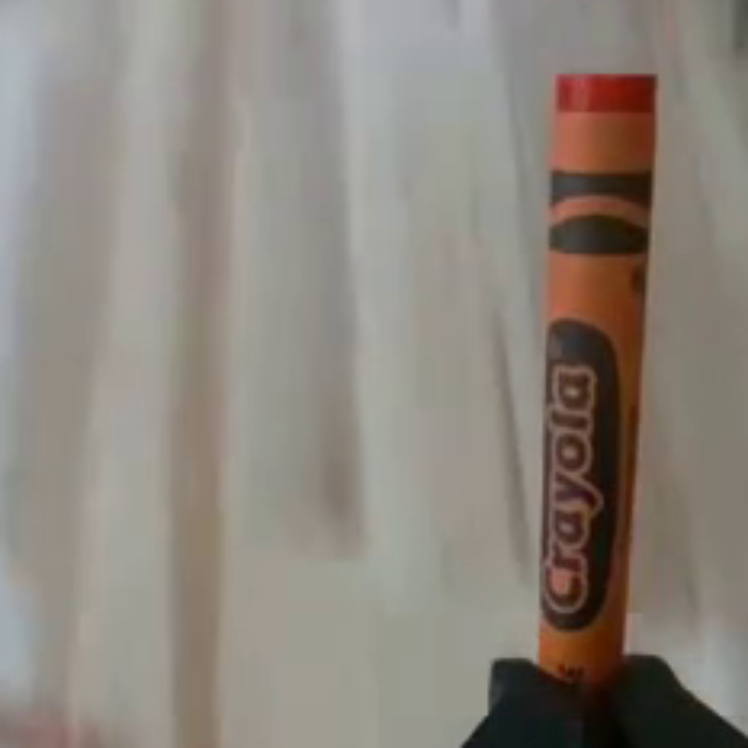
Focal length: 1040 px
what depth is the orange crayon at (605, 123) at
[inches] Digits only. 3.4
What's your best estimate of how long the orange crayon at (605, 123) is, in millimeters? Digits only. 53
